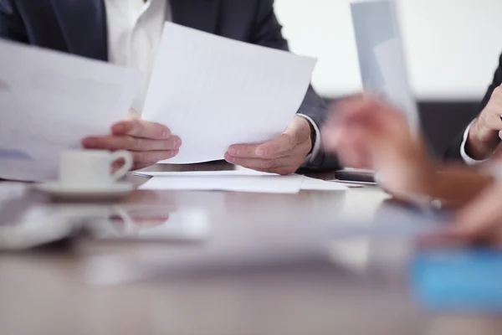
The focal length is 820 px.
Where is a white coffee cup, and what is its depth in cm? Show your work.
Position in the image: (92, 167)
Edge pixels: (59, 171), (132, 163)
Span in pixels = sqrt((132 - 59)**2 + (171 - 163)**2) = 73 px
Physical span ~ 10.1 cm
Distance from the camera = focal length * physical span / span in pixels = 820 * 10.1 / 73 = 113.5 cm
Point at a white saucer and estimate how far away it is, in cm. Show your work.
Position in the image: (85, 191)
Edge pixels: (33, 188), (133, 189)
Span in pixels = sqrt((133 - 33)**2 + (189 - 188)**2) = 100 px
Physical span ~ 13.1 cm
Distance from the camera = focal length * physical span / span in pixels = 820 * 13.1 / 100 = 107.4 cm
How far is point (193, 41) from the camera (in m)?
1.233
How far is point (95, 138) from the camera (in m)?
1.249
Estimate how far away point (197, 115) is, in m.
1.285
